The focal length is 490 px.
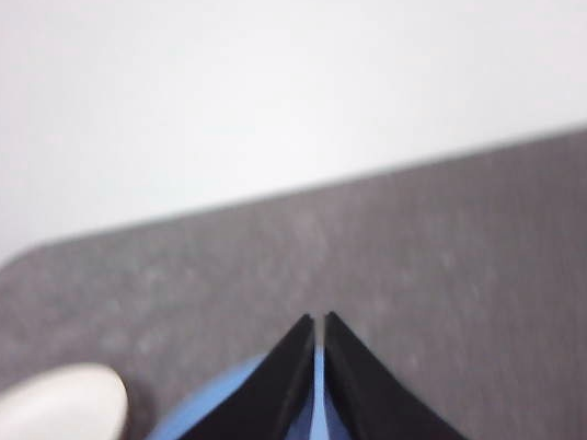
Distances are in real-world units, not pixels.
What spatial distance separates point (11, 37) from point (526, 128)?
2.562 feet

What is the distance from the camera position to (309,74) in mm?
711

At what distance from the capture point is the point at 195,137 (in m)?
0.80

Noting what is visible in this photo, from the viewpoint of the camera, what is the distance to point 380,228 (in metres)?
0.60

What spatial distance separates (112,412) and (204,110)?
47.9 cm

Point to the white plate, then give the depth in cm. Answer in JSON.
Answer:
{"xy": [45, 417], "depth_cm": 47.0}

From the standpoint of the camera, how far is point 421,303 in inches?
17.29

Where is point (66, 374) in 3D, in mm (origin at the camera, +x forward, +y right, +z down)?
(486, -216, 148)

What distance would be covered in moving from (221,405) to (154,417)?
1.261 ft

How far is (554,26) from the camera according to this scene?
61.2cm

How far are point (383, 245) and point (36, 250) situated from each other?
74.8 centimetres

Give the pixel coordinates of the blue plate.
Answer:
[195, 410]

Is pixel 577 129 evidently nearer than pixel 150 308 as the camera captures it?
No

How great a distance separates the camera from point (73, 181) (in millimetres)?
897

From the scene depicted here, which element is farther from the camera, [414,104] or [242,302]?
[414,104]

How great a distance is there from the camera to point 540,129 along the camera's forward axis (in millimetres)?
678

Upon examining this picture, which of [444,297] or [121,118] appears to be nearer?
[444,297]

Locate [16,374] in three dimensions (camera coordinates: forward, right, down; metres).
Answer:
(0.574, -0.309, 0.174)

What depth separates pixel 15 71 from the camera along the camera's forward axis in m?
0.81
